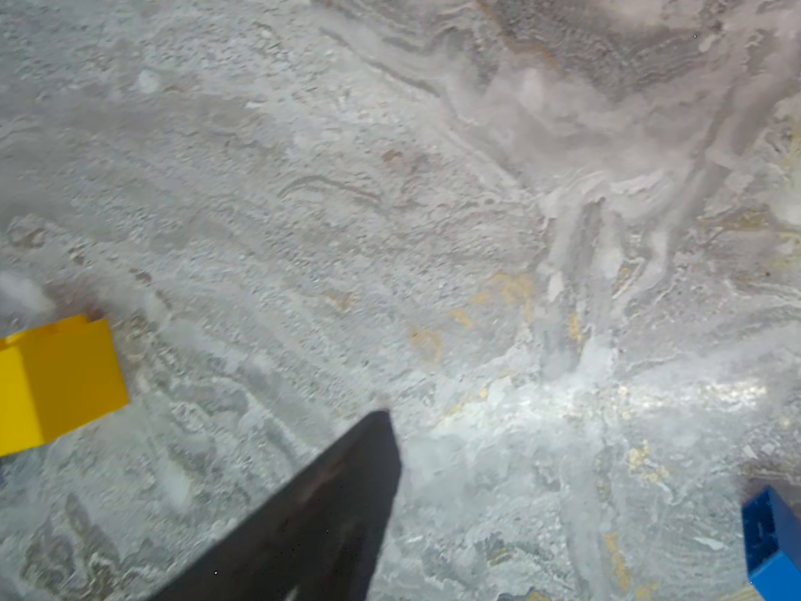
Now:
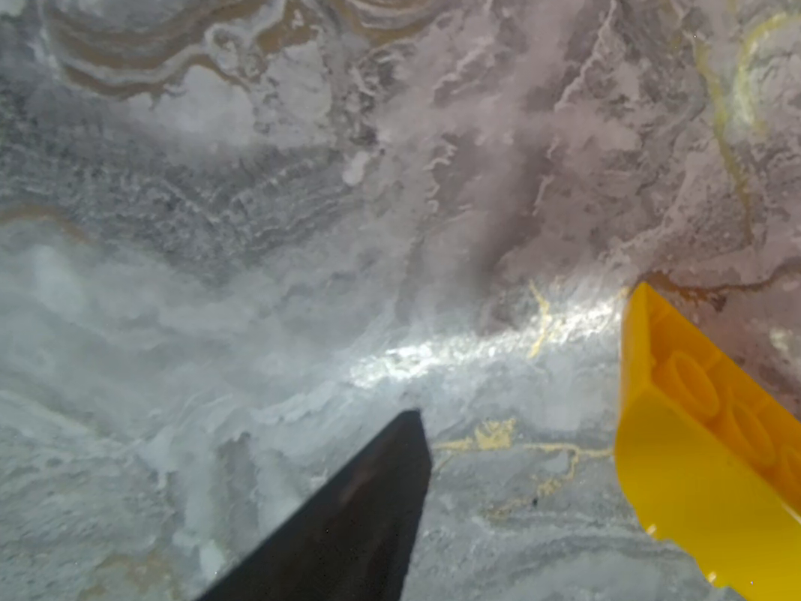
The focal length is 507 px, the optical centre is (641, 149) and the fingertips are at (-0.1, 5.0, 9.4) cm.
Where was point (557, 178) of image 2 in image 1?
out of view
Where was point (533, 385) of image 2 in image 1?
[781, 188]
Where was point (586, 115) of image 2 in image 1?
out of view
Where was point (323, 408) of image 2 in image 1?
[652, 187]
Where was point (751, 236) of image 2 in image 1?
out of view
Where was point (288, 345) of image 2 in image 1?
[643, 143]
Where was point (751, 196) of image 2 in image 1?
out of view
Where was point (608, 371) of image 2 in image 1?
out of view
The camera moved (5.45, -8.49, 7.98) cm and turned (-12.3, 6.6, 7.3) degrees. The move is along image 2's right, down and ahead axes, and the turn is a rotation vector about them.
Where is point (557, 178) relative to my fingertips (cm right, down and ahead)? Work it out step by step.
Match in image 1: out of view, so can't triangulate
Depth ≈ 10.6 cm
Right of the camera = (x - centre x) × depth / focal length = (557 - 641) × 10.6 / 507 = -1.8 cm
Down from the camera = (y - centre y) × depth / focal length = (178 - 149) × 10.6 / 507 = 0.6 cm
From the fingertips = (right, down, depth) - fingertips = (-1.8, 0.6, 10.6) - (-0.1, 5.0, 9.4) = (-1.7, -4.4, 1.2) cm
Between the fingers? no
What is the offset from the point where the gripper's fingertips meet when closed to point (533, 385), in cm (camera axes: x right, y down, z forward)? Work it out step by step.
Match in image 1: (781, 188)
Lens distortion: small
Corrected for the turn = (781, 188) rotated by (12.3, -6.6, -7.3) degrees = (718, 65)
Disparity in y = 65 - 385 = -320 px
Pixels from centre = 65 - 149 = -84 px
Depth = (focal length × move down - pixels from centre × move ahead) / disparity = (507 × (-8.49) - (-84) × 7.98) / (-320) = (-4304.43 - (-670.32)) / (-320) = -3634.11 / (-320) = 11.4 cm
Right of the camera ≈ -2.4 cm
Down from the camera ≈ 4.9 cm
From the fingertips = (right, down, depth) - fingertips = (-2.4, 4.9, 11.4) - (-0.1, 5.0, 9.4) = (-2.3, -0.1, 2.0) cm
Between the fingers? no
